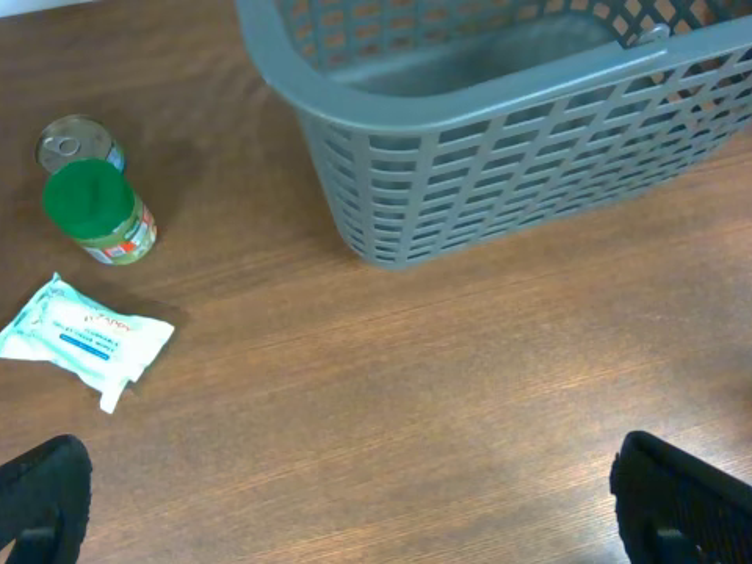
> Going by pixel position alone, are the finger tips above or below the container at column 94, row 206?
below
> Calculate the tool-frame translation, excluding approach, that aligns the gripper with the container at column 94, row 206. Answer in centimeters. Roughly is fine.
left: 23 cm, down: 5 cm
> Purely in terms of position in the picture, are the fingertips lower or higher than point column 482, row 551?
higher
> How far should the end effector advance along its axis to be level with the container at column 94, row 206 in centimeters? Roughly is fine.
roughly 33 cm
